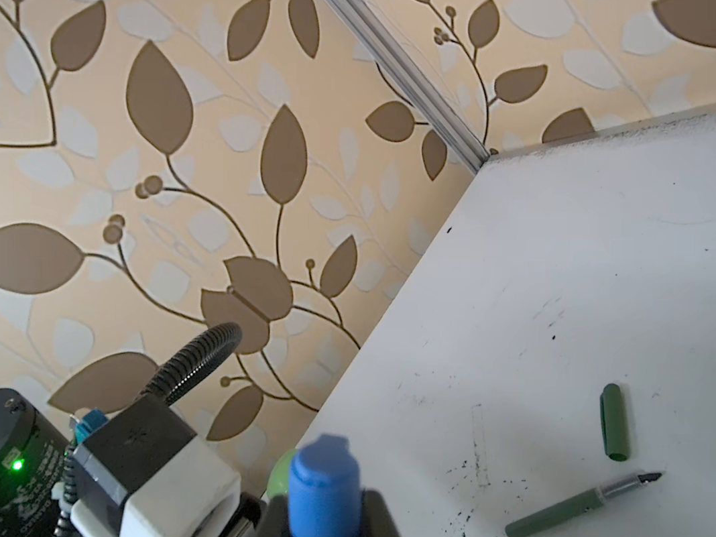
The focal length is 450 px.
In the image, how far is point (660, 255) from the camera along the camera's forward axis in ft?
1.475

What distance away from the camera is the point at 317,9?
761 mm

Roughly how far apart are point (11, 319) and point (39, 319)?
0.035 m

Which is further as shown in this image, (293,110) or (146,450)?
(293,110)

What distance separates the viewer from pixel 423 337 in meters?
0.643

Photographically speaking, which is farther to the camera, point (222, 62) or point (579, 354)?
point (222, 62)

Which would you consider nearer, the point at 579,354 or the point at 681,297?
the point at 681,297

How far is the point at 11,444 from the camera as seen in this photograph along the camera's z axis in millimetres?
180

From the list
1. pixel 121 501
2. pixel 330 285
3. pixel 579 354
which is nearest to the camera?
pixel 121 501

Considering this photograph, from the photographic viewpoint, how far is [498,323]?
0.551 m

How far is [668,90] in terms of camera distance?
22.15 inches

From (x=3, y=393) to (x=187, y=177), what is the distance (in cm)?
53.6

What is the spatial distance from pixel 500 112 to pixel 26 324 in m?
0.795

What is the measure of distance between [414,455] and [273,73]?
584 millimetres

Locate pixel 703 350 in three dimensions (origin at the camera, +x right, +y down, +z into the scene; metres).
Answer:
(0.262, 0.059, 0.367)

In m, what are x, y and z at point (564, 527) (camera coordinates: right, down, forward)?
(0.156, 0.185, 0.360)

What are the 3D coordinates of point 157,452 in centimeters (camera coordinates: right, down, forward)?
(-6.5, 5.6, 14.3)

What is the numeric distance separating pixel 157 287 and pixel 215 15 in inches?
16.28

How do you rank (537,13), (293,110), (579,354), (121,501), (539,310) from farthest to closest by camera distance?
(293,110) → (537,13) → (539,310) → (579,354) → (121,501)

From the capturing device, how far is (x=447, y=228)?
0.784 m

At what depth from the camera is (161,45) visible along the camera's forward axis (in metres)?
0.660

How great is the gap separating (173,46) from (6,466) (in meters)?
0.647

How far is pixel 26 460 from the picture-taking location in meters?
0.183
